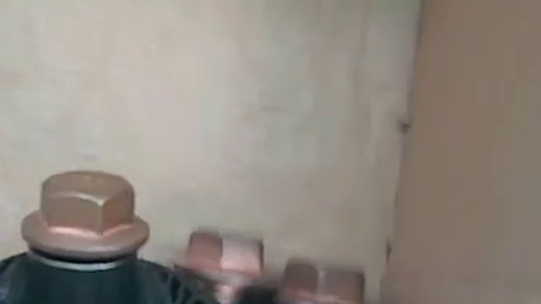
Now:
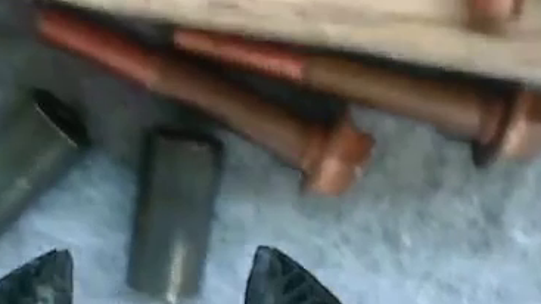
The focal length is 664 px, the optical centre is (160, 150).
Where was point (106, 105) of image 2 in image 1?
out of view
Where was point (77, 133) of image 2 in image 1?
out of view
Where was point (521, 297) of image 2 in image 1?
out of view
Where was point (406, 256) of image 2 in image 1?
out of view
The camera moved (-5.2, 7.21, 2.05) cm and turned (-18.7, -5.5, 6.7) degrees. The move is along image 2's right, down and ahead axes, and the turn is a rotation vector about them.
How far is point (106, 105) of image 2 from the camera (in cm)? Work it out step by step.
In image 1: out of view, so can't triangulate
Estimated depth ≈ 15.4 cm
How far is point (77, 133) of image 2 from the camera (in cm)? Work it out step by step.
In image 1: out of view, so can't triangulate
Estimated depth ≈ 15.7 cm
